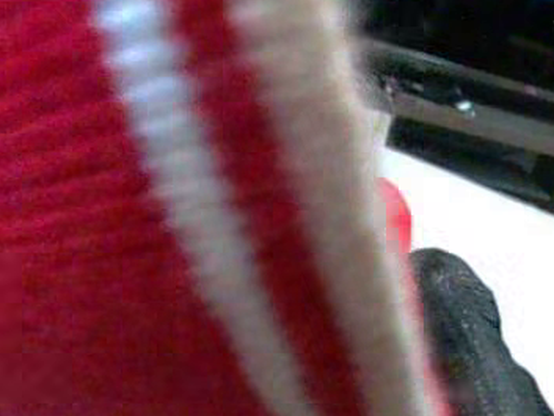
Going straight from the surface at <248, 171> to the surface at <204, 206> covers 6mm.
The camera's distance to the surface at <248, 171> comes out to 65mm.
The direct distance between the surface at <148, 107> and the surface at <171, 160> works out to 6mm.
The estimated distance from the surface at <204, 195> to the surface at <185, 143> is 6mm.
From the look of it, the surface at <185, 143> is 65mm from the camera.
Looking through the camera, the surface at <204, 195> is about 66mm away.
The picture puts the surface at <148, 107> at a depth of 65mm.
